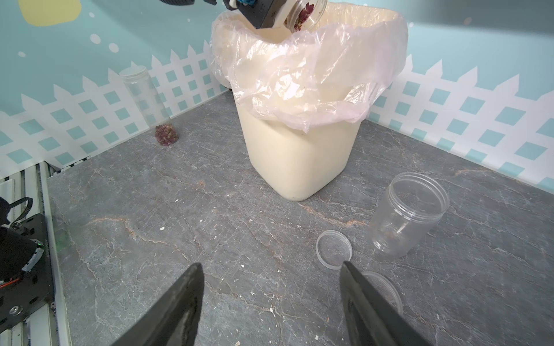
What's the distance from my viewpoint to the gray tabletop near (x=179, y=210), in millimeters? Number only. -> 391
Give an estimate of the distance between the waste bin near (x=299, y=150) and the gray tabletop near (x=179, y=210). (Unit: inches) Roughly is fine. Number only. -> 11
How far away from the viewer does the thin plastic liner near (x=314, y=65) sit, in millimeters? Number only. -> 174
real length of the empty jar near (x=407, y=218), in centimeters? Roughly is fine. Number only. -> 13
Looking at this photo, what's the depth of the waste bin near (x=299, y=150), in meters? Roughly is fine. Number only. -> 0.28
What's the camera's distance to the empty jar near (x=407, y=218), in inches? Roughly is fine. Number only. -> 9
